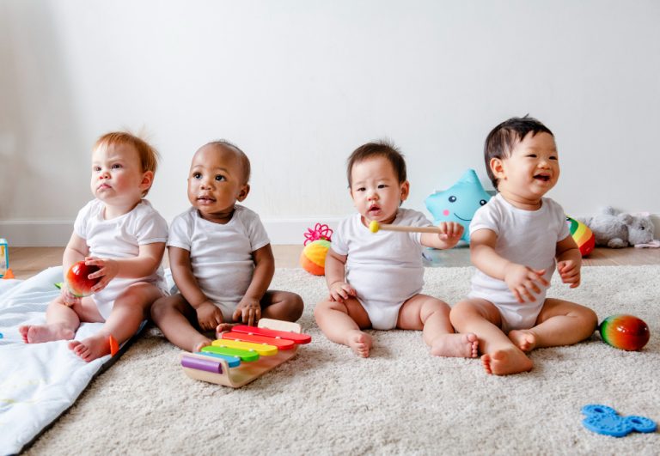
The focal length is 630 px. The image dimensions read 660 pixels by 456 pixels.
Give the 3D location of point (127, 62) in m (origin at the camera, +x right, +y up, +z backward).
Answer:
(-0.82, 0.67, -2.54)

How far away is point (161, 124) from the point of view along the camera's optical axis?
256cm

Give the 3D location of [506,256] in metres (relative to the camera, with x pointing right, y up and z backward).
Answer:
(0.37, -0.06, -1.32)

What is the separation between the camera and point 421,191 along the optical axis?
2.54m

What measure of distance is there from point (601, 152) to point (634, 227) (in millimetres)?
316

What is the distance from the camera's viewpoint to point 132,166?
146 cm

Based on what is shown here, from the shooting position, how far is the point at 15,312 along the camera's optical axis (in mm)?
1561

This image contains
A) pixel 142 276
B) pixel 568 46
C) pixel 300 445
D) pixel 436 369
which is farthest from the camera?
pixel 568 46

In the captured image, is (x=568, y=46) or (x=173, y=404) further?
(x=568, y=46)

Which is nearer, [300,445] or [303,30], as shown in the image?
[300,445]

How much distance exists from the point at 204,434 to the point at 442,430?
1.16ft

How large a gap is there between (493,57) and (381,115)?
0.48m

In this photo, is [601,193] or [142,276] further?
[601,193]

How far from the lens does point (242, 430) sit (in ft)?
3.12

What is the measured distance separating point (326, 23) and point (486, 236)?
4.77 ft

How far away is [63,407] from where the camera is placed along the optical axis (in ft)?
3.33

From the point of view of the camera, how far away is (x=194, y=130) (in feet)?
8.38

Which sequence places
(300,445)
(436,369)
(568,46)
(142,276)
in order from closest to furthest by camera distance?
(300,445)
(436,369)
(142,276)
(568,46)

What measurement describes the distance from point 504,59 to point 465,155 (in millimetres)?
394

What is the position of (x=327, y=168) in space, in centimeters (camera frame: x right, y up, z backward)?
(-1, 24, -255)

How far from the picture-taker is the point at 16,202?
2717 mm

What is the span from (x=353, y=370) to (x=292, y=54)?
64.1 inches

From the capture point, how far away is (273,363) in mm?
1191
